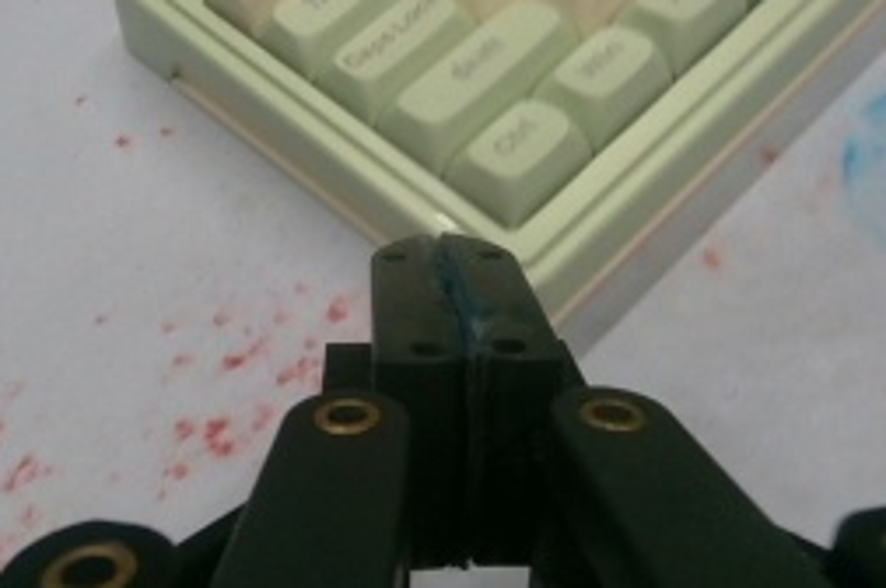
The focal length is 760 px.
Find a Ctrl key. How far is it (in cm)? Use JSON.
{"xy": [516, 159], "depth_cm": 13.5}
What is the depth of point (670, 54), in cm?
14.6
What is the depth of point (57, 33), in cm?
22.2
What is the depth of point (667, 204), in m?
0.153
